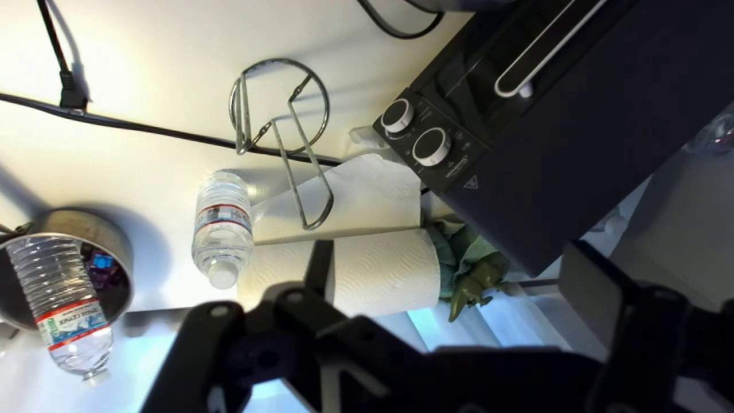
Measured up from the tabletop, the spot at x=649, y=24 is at 7.6 in.
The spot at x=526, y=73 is 6.8 in above the tabletop.
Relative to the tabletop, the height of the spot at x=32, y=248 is 2.5 in.
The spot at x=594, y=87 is 7.7 in above the tabletop.
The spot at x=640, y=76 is 7.7 in above the tabletop.
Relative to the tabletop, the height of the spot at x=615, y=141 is 7.6 in.
